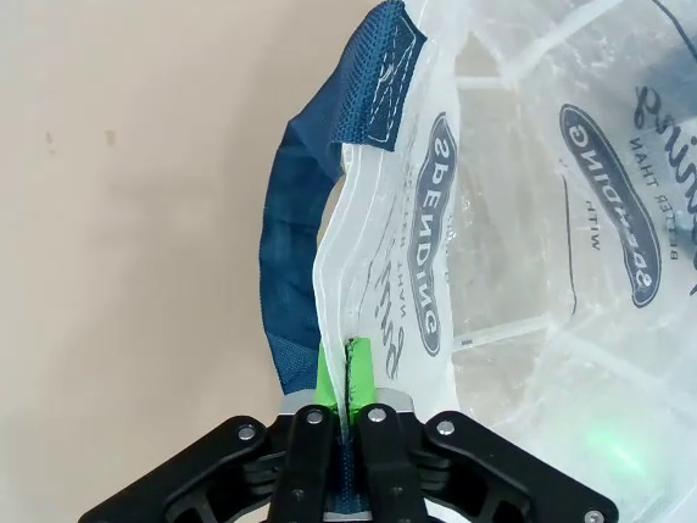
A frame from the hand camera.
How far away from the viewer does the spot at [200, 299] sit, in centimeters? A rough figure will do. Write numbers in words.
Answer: thirty-four centimetres
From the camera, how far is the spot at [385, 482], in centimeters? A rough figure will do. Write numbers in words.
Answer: eight centimetres
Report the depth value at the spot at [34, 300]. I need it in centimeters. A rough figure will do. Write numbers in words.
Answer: thirty-one centimetres
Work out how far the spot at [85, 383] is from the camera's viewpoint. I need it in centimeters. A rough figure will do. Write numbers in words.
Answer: thirty-three centimetres
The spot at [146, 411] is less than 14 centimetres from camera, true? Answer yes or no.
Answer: no
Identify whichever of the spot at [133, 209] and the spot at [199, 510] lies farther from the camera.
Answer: the spot at [133, 209]
